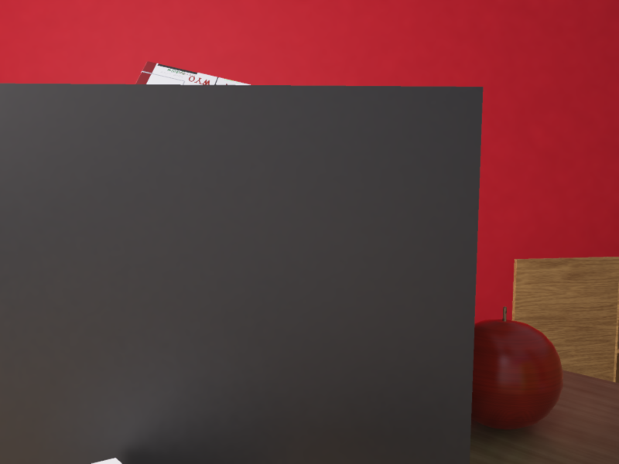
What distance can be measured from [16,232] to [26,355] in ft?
0.211

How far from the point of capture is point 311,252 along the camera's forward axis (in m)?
0.334

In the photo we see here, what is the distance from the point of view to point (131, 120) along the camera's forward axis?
13.18 inches

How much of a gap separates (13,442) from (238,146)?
0.197 metres

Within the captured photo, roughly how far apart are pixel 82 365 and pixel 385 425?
0.159 m

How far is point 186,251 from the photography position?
338 mm

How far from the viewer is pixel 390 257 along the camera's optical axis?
0.332 m

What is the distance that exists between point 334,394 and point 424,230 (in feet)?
0.312

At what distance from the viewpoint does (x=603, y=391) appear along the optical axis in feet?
1.837

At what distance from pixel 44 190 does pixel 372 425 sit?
8.09 inches

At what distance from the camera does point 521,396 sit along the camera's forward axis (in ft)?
1.440

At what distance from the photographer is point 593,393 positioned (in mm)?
555

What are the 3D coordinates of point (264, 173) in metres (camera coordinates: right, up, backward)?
(-0.023, 0.029, -0.333)

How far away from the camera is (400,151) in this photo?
32.7cm

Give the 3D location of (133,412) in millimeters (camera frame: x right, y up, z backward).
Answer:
(-91, -94, -347)

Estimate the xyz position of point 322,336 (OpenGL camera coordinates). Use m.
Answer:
(0.006, -0.053, -0.337)

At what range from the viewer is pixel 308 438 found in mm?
342

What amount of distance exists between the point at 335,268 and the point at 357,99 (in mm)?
84
